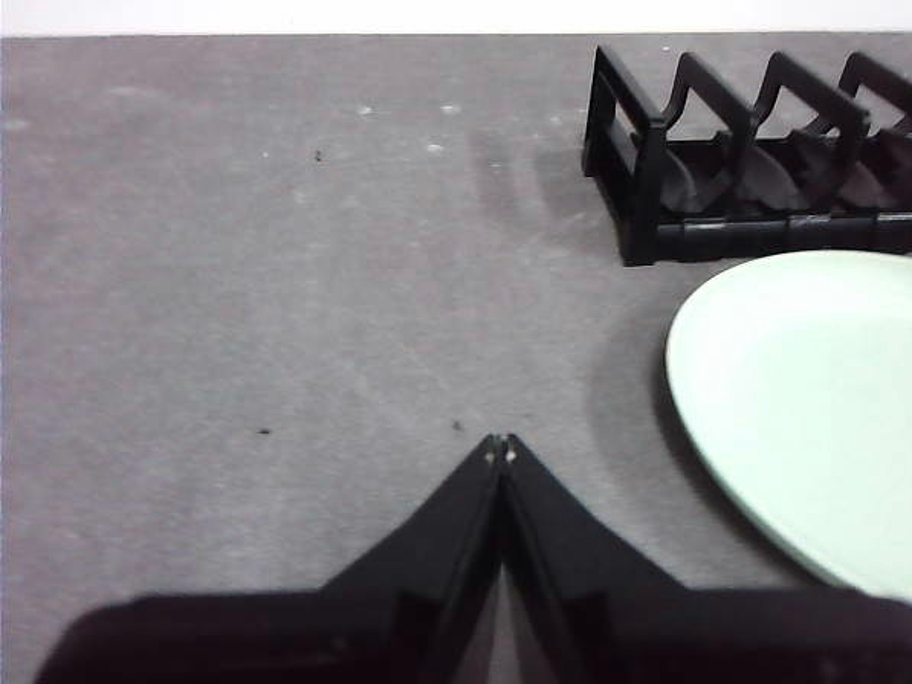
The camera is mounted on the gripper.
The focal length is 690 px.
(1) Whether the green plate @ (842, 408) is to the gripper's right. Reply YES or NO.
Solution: YES
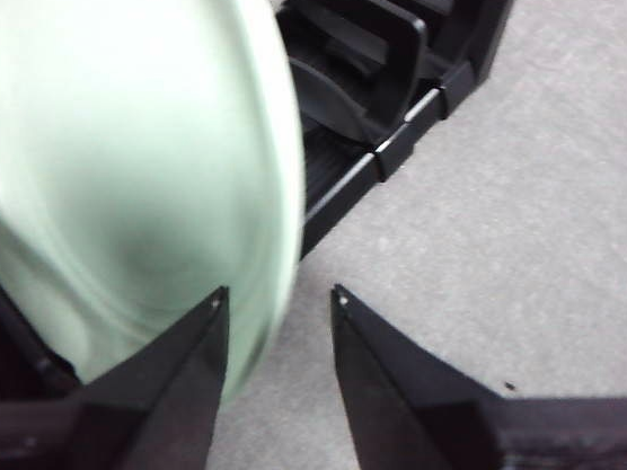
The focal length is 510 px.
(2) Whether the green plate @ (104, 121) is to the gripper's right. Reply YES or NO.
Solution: NO
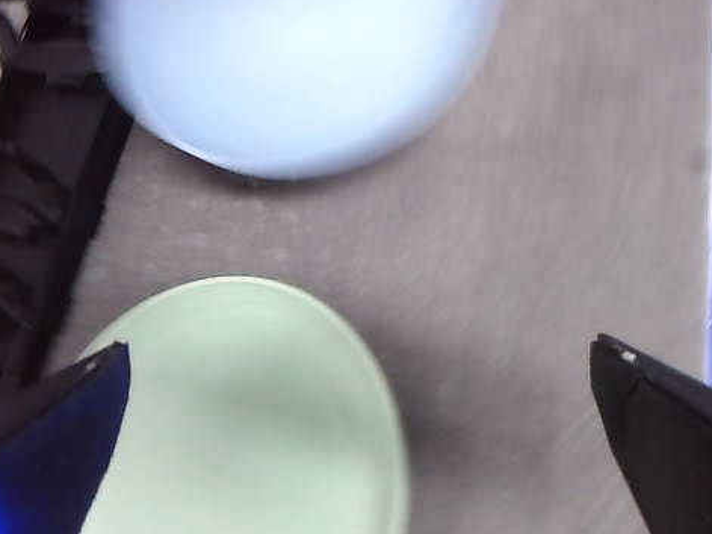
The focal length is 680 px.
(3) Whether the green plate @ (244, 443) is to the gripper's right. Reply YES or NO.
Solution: NO
